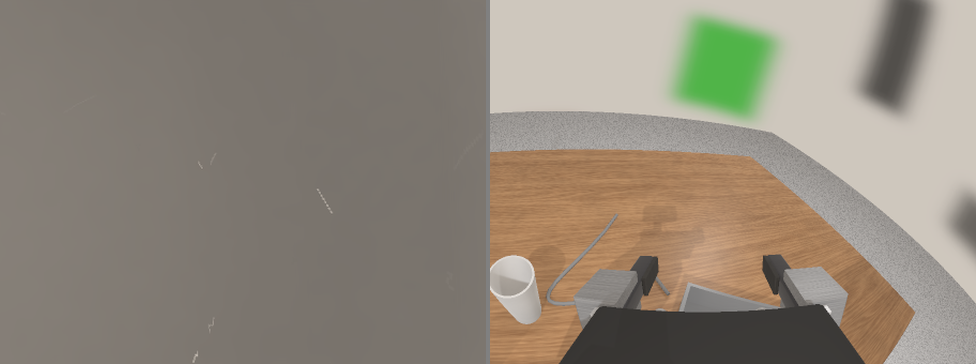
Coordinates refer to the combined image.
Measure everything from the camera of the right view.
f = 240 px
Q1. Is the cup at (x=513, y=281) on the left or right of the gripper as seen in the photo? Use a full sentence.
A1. From the hand's current position, the cup at (x=513, y=281) is to the left.

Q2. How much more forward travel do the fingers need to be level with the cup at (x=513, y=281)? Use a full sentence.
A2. The axial distance from the jaws to the cup at (x=513, y=281) is 9.2cm.

